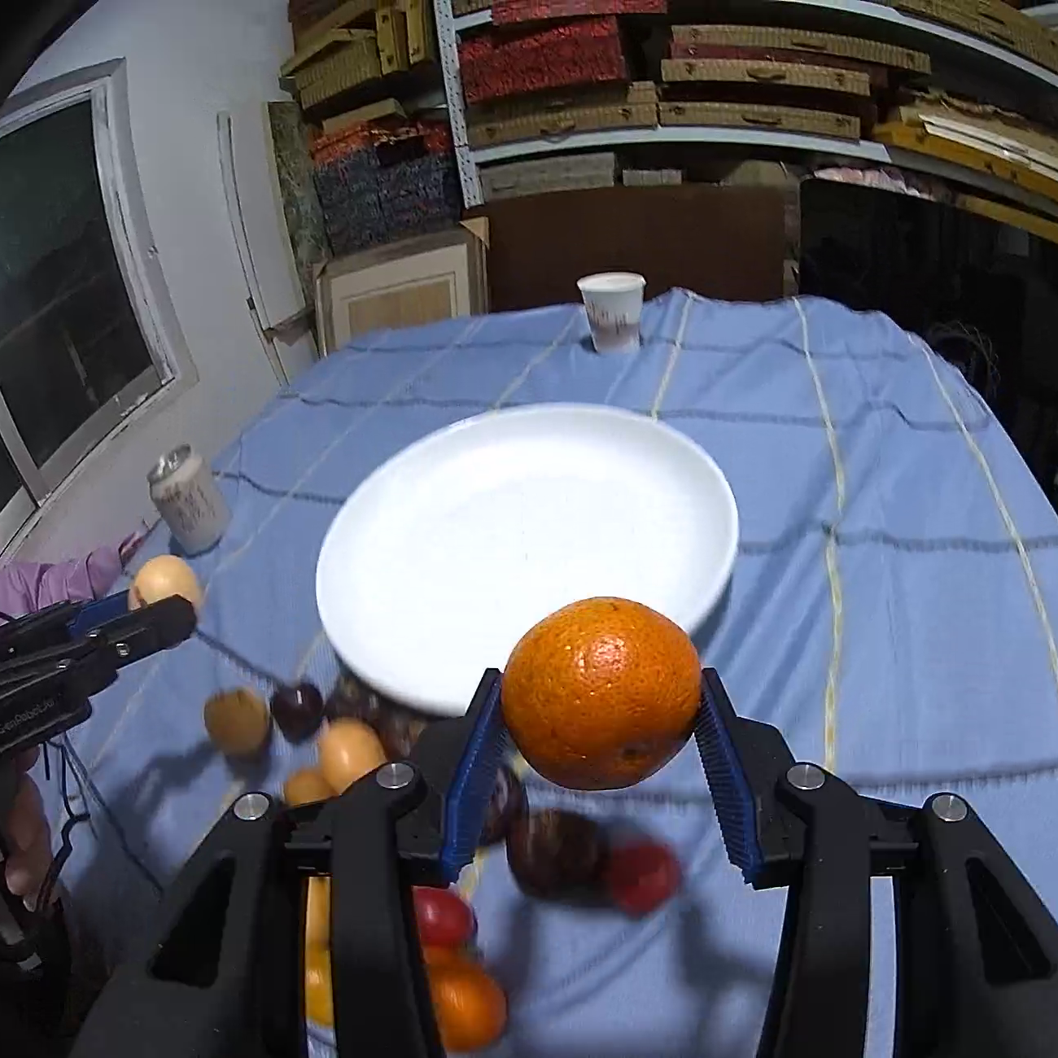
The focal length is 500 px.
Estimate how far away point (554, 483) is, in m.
0.36
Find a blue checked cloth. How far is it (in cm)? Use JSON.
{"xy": [885, 505], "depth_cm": 31.7}
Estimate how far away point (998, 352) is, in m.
1.01
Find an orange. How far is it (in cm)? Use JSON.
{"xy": [602, 694], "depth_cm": 9.8}
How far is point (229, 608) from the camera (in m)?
0.31
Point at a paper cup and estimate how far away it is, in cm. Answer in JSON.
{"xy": [613, 312], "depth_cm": 50.1}
